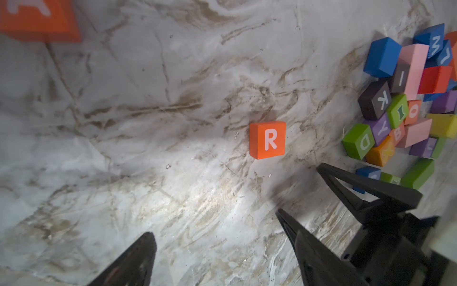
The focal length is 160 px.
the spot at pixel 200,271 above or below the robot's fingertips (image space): below
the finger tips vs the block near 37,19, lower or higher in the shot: lower
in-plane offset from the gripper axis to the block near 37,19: 9.3 cm left / 10.5 cm up
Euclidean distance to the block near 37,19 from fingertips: 14.5 cm
